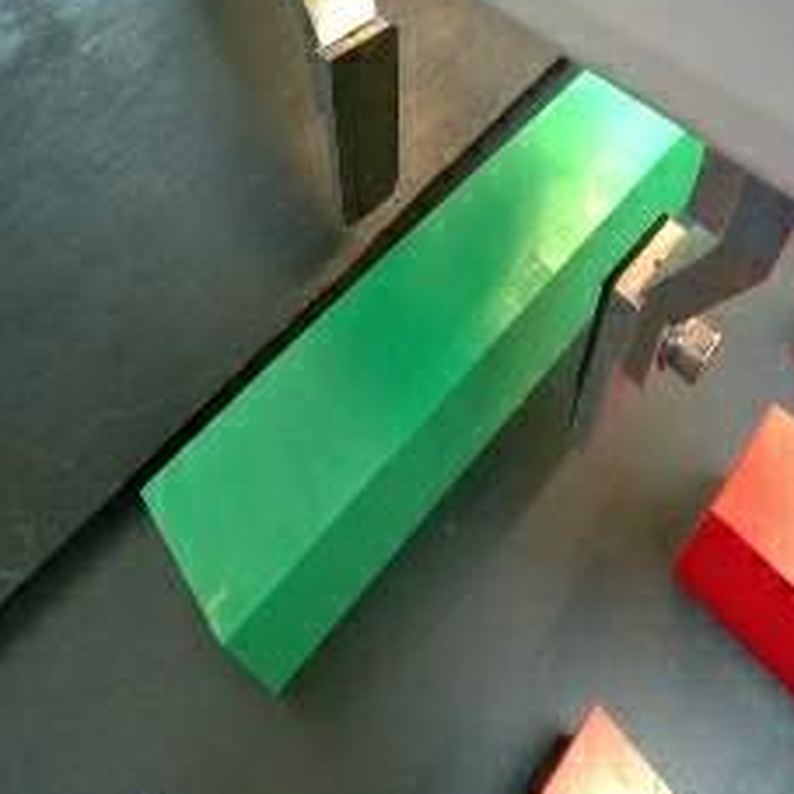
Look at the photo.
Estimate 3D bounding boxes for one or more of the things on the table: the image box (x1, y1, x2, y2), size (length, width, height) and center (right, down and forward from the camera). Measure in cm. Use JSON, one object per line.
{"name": "green rectangular block", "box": [143, 73, 703, 689], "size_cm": [17.9, 4.0, 3.7], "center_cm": [2.2, -1.5, 16.3]}

